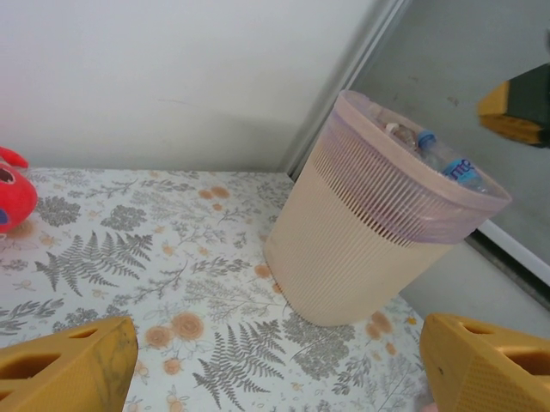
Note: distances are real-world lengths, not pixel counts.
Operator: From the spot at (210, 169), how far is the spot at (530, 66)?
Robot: around 69.1 cm
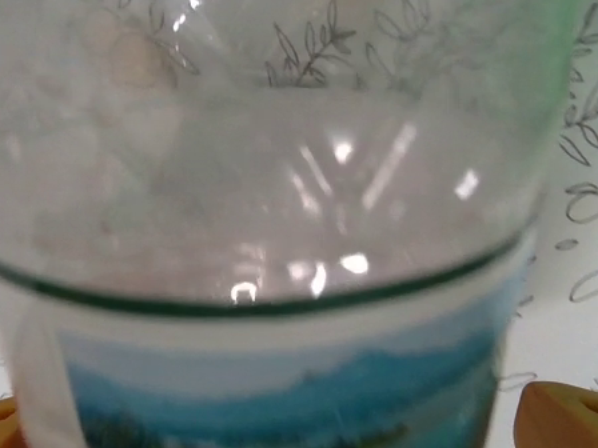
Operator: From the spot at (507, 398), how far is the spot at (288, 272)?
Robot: around 6.7 cm
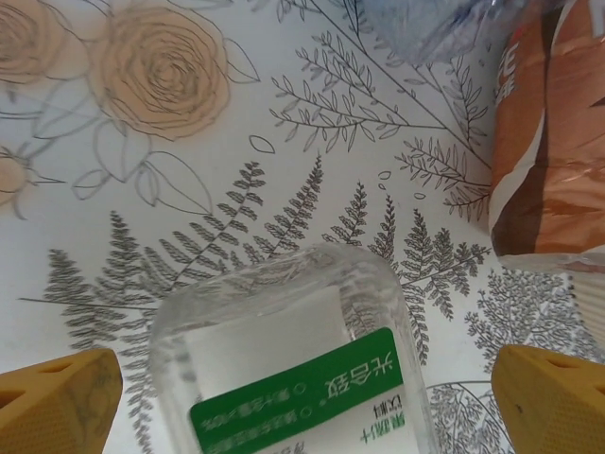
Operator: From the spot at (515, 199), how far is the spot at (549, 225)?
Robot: around 1.4 cm
